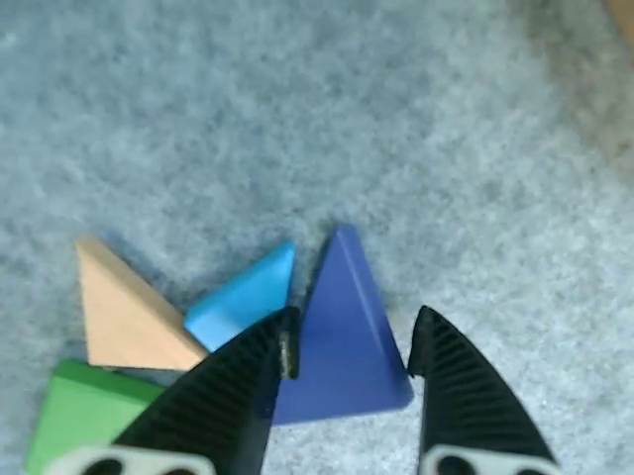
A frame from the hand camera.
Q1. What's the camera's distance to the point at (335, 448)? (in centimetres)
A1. 14.5 centimetres

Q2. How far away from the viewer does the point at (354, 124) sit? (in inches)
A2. 4.3 inches

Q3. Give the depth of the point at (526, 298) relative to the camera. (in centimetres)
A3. 13.2 centimetres

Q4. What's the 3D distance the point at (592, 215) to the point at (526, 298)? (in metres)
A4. 0.029 metres

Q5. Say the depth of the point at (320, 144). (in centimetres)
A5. 11.1 centimetres

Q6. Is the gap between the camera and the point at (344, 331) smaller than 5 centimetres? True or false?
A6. false

